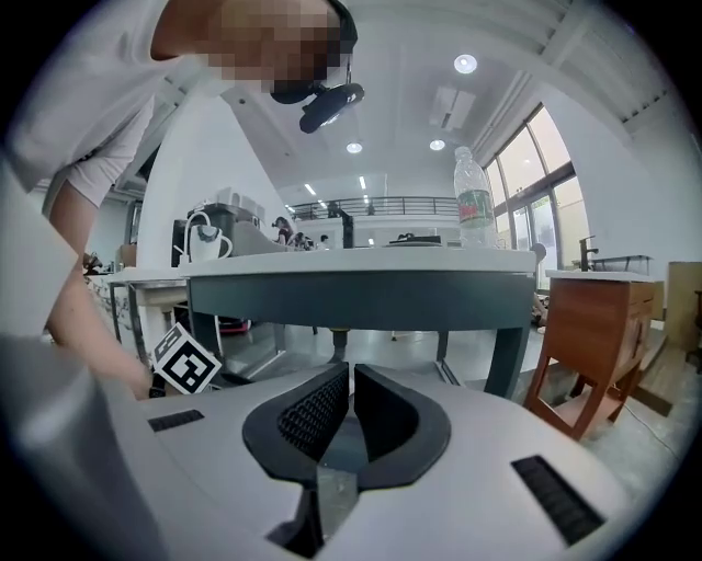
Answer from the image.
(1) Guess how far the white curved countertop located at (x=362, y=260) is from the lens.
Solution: 20.9 centimetres
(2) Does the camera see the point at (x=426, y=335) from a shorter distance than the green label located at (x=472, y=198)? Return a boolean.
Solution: False
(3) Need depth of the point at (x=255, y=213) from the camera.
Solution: 267.8 centimetres
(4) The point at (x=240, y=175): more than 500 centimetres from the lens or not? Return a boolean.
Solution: False
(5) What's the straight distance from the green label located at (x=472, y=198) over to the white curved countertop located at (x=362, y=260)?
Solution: 22.4 centimetres
